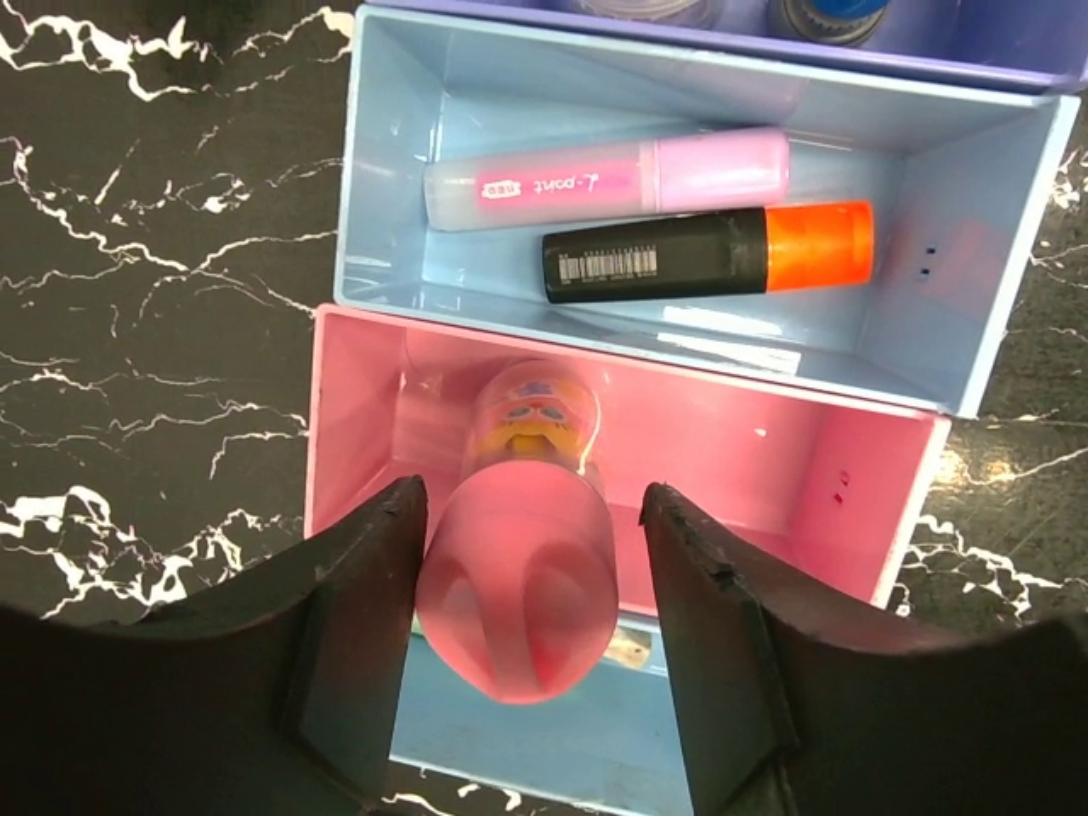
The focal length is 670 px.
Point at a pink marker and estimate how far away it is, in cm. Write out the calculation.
Position in the image: (612, 179)
Edge pixels: (425, 199), (789, 163)
Apparent span = sqrt((789 - 425)^2 + (199 - 163)^2) = 366 px
Real span ≈ 11.7 cm
Depth = focal length * real span / apparent span = 670 * 11.7 / 366 = 21.4 cm
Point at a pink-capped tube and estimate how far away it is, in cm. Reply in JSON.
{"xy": [519, 595], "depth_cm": 12.3}
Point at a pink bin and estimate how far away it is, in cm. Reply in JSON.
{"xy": [816, 493], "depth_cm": 23.3}
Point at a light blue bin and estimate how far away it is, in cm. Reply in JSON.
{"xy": [978, 254], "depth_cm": 16.4}
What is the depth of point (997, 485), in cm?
24.2
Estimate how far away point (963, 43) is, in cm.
19.5
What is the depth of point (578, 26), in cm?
15.5
